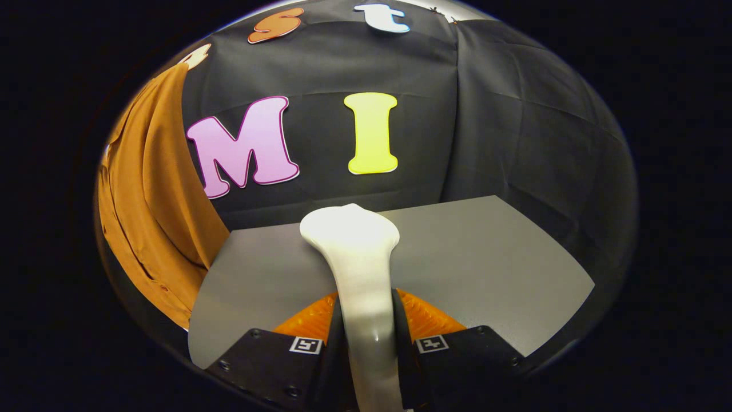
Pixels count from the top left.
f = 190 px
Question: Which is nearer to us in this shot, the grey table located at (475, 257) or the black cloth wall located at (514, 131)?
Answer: the grey table

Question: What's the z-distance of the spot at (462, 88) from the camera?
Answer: 18.9 in

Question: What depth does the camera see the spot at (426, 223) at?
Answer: 10.7 in

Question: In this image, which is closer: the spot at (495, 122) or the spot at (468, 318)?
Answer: the spot at (468, 318)

